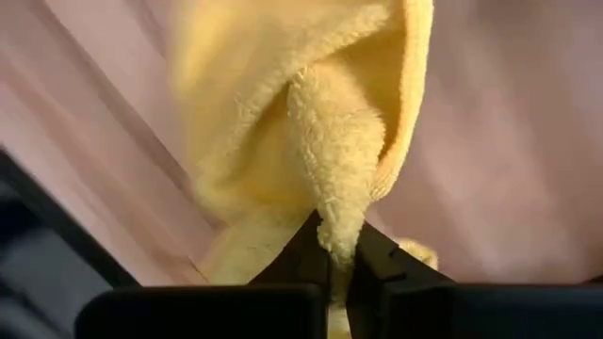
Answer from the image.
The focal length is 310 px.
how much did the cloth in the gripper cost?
I can't tell the cloth's price from the photo.

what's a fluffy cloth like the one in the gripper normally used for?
wiping or drying things

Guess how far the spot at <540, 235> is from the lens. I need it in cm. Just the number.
20.3

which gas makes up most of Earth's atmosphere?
nitrogen

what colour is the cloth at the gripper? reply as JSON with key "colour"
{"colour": "yellow"}

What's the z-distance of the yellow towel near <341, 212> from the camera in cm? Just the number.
7.9

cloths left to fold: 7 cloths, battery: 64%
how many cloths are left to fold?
7 cloths

